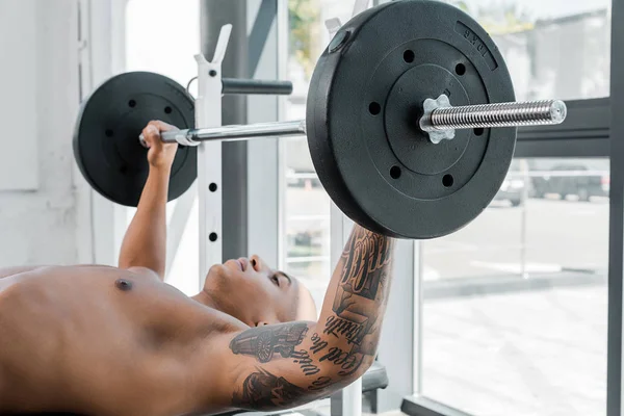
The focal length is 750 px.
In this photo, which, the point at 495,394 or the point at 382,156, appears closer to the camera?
the point at 382,156

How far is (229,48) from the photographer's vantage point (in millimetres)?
2725

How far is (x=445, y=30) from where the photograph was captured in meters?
1.03

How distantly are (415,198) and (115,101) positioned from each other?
57.6 inches

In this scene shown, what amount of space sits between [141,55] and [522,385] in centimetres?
187

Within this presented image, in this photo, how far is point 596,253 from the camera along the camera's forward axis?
209cm

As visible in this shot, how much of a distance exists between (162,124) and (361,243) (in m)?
1.16

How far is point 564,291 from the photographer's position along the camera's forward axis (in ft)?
7.48

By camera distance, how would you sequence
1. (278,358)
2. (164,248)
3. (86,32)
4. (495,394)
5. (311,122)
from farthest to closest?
(86,32), (495,394), (164,248), (278,358), (311,122)

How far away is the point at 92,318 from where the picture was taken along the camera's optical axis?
1384 millimetres

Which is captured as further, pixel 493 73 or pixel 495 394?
pixel 495 394

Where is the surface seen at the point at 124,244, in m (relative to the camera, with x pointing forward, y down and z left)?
(2.00, 0.10, 0.50)

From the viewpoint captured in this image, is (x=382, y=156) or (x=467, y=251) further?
(x=467, y=251)

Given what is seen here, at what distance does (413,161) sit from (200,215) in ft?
3.69

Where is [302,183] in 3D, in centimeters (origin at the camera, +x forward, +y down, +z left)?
(288, -9, 4)

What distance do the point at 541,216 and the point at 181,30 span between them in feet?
5.06

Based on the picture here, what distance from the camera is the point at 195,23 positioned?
9.54ft

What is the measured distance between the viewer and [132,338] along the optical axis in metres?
1.36

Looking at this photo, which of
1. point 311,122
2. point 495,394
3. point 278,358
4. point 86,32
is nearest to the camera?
point 311,122

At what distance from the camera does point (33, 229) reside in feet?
9.93

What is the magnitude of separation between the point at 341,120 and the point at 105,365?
67 cm

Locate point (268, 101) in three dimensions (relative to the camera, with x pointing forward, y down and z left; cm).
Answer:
(275, -39, 16)

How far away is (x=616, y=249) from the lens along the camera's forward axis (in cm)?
169
